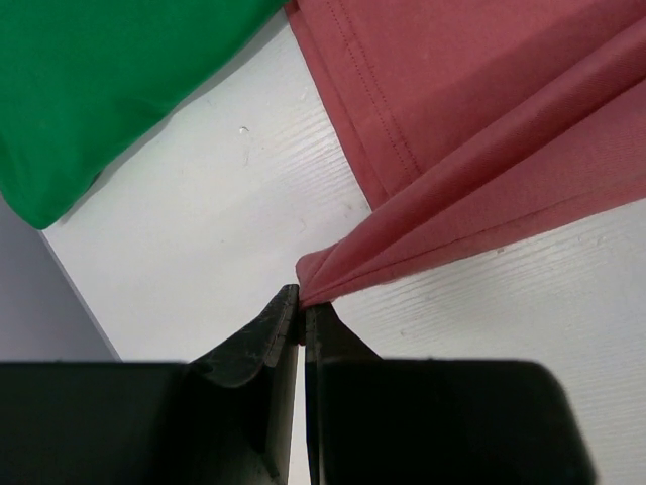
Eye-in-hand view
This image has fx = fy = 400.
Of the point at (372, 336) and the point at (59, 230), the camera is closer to the point at (372, 336).
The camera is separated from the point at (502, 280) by 216 millimeters.
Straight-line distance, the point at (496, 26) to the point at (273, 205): 149 millimeters.
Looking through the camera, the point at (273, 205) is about 244 millimeters away.
